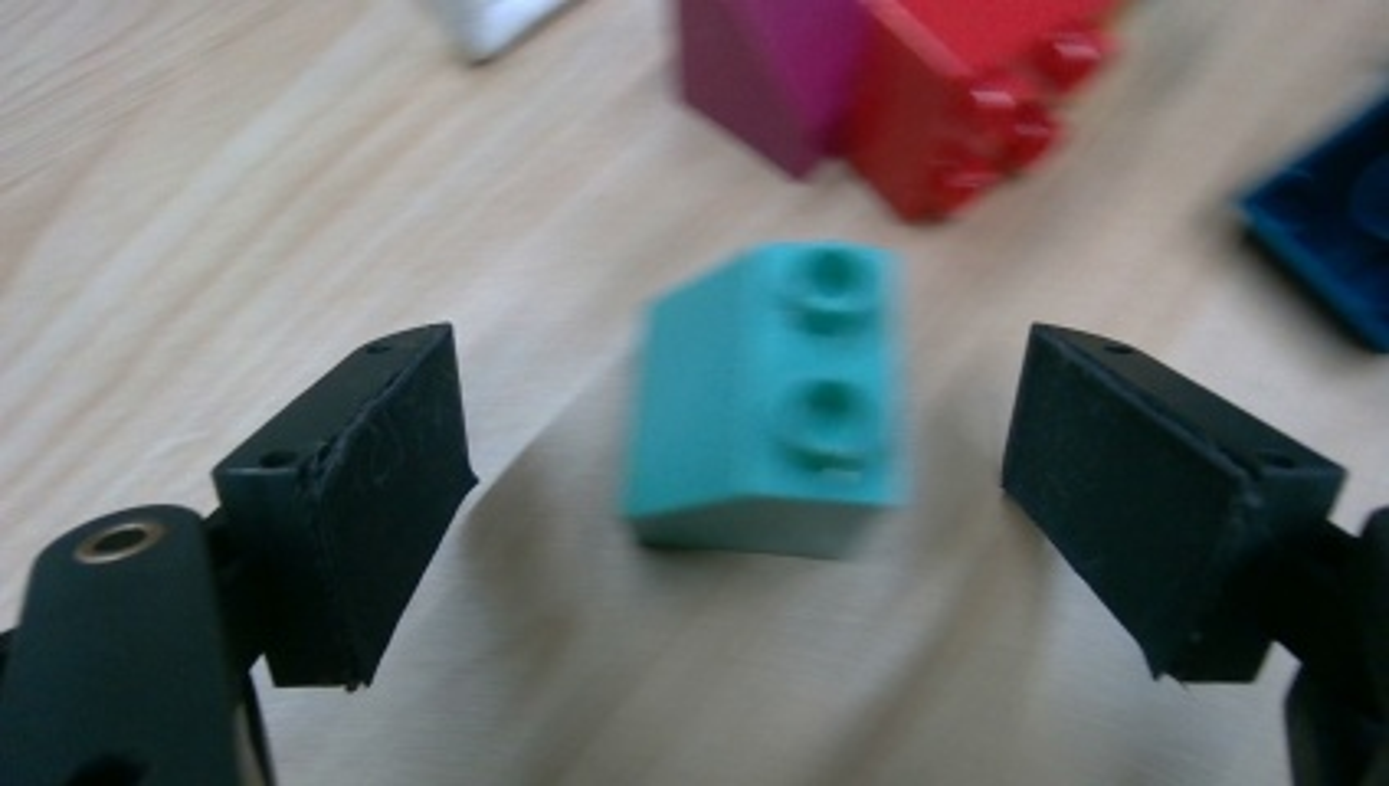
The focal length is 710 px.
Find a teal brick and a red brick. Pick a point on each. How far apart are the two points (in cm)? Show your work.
Teal brick: pixel (771, 394), depth ≈ 8.3 cm
Red brick: pixel (964, 99), depth ≈ 9.8 cm
Difference across the image ≈ 5.0 cm
Depth difference = 9.8 − 8.3 = 1.5 cm
Straight-line distance = √(difference across the image² + depth difference²) = √(5.0² + 1.5²) = 5.2 cm
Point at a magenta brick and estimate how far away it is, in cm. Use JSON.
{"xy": [771, 73], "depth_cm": 11.0}
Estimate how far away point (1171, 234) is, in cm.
11.9
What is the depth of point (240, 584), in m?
0.06
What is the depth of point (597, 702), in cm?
9.4
